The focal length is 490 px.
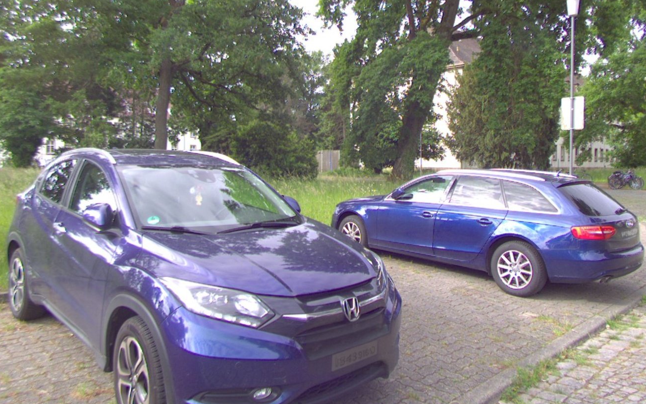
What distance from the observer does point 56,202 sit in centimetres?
411

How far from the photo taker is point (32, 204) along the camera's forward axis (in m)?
4.44

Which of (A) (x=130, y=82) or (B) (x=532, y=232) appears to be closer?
(B) (x=532, y=232)

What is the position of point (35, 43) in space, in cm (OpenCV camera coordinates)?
(-1208, -638, 2005)

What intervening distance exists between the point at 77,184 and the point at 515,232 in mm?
4757

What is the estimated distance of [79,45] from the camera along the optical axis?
19.6m

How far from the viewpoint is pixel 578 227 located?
5648 mm

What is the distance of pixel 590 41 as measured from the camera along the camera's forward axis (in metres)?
28.4

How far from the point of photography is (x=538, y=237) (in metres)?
5.76

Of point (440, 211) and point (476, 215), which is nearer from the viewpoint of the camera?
point (476, 215)

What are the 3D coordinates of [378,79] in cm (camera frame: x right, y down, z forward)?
(257, -541, 2217)

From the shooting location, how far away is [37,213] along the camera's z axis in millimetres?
4304

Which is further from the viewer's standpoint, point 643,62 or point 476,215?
point 643,62

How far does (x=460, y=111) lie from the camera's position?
42.4 meters

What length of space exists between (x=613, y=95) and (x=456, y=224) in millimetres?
51184

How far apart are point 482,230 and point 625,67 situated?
5011cm

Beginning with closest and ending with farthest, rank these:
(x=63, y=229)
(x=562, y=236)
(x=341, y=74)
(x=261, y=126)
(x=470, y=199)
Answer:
(x=63, y=229) → (x=562, y=236) → (x=470, y=199) → (x=261, y=126) → (x=341, y=74)

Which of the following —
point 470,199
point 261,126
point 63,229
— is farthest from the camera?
point 261,126

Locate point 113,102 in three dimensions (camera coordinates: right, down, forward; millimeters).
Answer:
(-19326, -8799, 44511)

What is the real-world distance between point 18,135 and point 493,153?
133 feet

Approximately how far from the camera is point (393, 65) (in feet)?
76.8

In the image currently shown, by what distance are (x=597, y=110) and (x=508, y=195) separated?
165 ft

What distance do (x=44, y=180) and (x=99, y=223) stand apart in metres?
1.79
